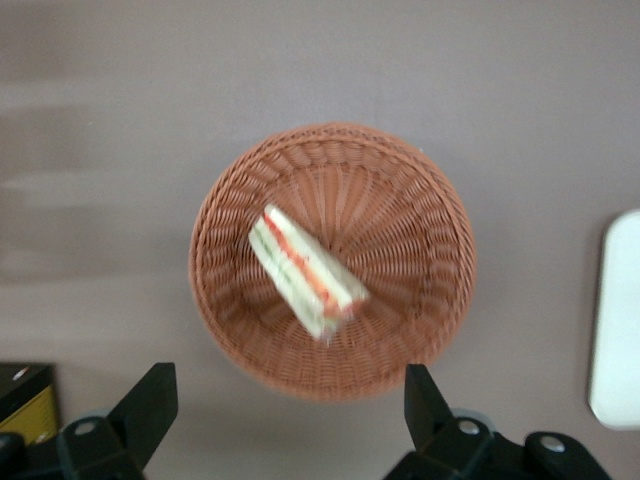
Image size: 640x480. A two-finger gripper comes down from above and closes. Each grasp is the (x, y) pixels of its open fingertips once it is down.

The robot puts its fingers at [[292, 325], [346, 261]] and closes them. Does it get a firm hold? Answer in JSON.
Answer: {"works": true}

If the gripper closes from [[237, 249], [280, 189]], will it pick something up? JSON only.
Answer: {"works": false, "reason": "slips"}

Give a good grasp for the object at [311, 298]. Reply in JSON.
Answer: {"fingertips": [[288, 323], [346, 261]]}

